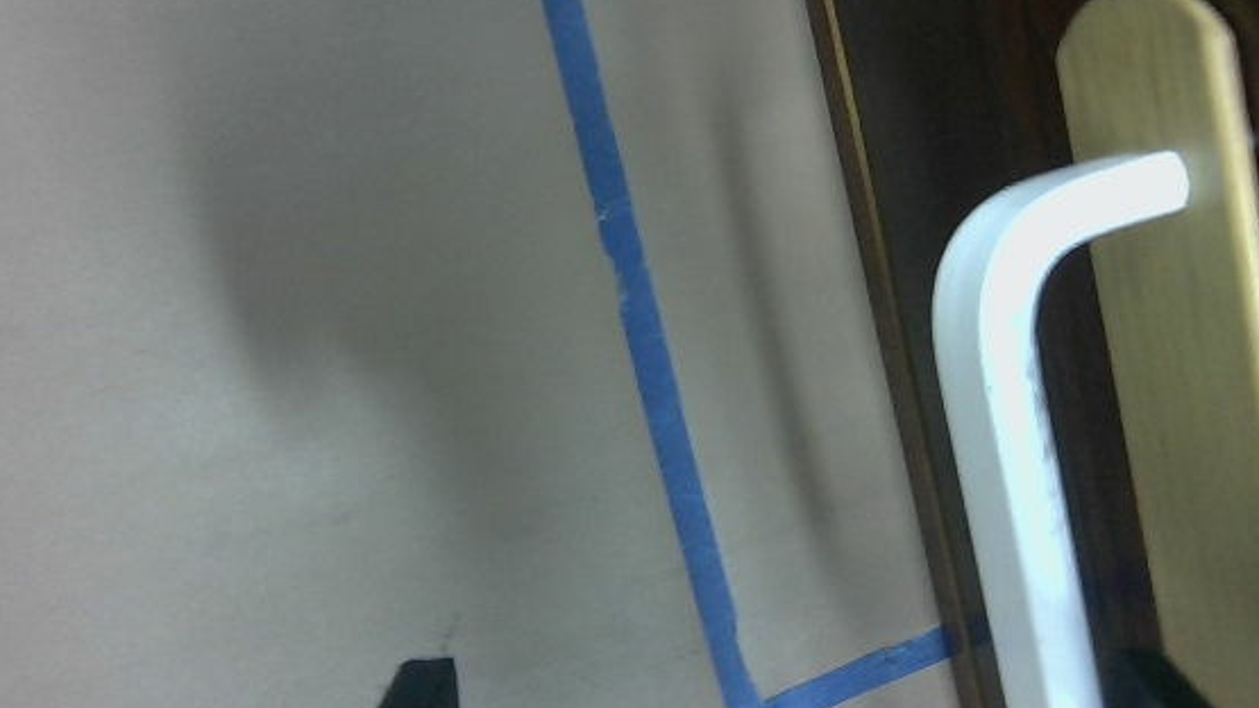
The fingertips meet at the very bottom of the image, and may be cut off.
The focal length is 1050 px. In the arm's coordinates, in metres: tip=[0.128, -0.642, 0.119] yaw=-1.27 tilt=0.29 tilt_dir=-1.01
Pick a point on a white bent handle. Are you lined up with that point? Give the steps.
White bent handle: pixel (1001, 430)
Going straight down, the gripper lands at: (618, 504)
Error right in the image ~ 0.026 m
Error up in the image ~ 0.040 m
Image right, in the arm's axes = (cos(yaw), sin(yaw)) = (cos(-1.27), sin(-1.27)) = (0.296, -0.955)
Image up, in the arm's axes = (-sin(yaw), cos(yaw)) = (0.955, 0.296)
Move = error right * image right + error up * image up = 0.026 * (0.296, -0.955) + 0.040 * (0.955, 0.296) = (0.046, -0.013) m
Target = tip + move = (0.128, -0.642) + (0.046, -0.013) = (0.174, -0.655) m
Length of the move = sqrt(0.046**2 + (-0.013)**2) = 0.048 m
Lined up (within 0.02 m)? 0.048 >= 0.02, so no
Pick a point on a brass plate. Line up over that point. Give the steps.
Brass plate: pixel (1196, 430)
Going straight down, the gripper lands at: (618, 504)
Error right in the image ~ 0.064 m
Error up in the image ~ 0.036 m
Image right, in the arm's axes = (cos(yaw), sin(yaw)) = (cos(-1.27), sin(-1.27)) = (0.296, -0.955)
Image up, in the arm's axes = (-sin(yaw), cos(yaw)) = (0.955, 0.296)
Move = error right * image right + error up * image up = 0.064 * (0.296, -0.955) + 0.036 * (0.955, 0.296) = (0.053, -0.050) m
Target = tip + move = (0.128, -0.642) + (0.053, -0.050) = (0.181, -0.692) m
Length of the move = sqrt(0.053**2 + (-0.050)**2) = 0.073 m
Lined up already (within 0.02 m)? 0.073 >= 0.02, so no
